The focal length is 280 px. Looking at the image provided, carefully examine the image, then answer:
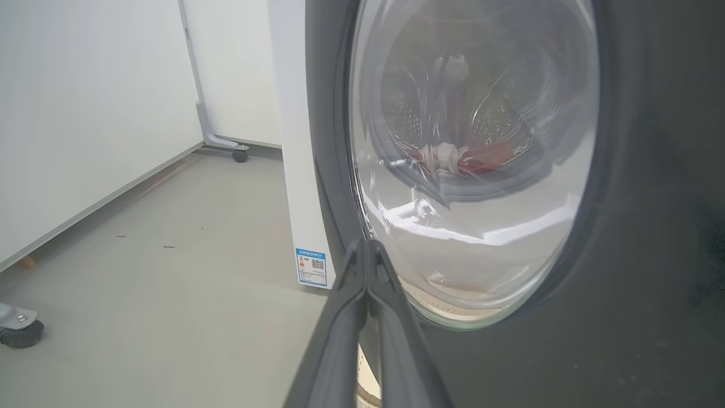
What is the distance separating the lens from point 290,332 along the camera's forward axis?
1.596 feet

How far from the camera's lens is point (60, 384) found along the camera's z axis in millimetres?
336

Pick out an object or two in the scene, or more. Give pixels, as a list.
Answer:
- blue label (313, 267)
- white wall (84, 113)
- door (651, 226)
